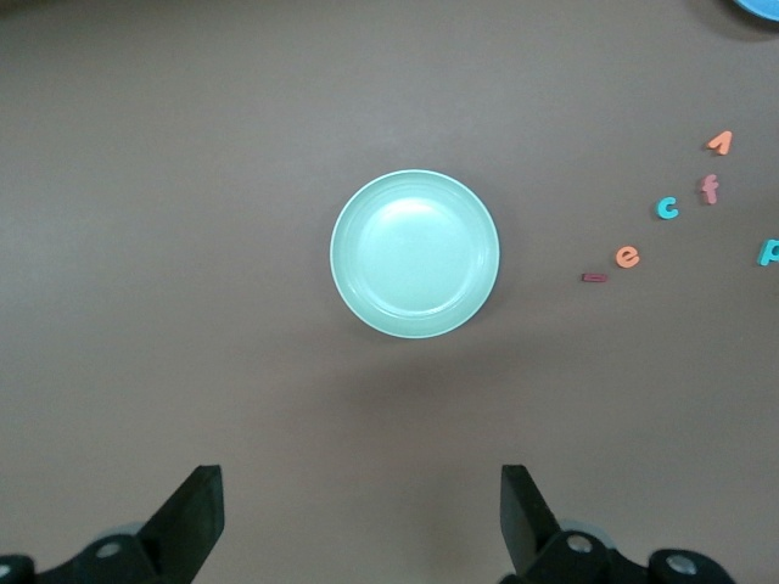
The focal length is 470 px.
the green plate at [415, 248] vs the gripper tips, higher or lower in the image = higher
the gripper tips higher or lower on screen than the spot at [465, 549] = higher
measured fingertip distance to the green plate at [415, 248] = 0.422 m
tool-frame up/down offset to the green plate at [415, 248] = 0.085 m up
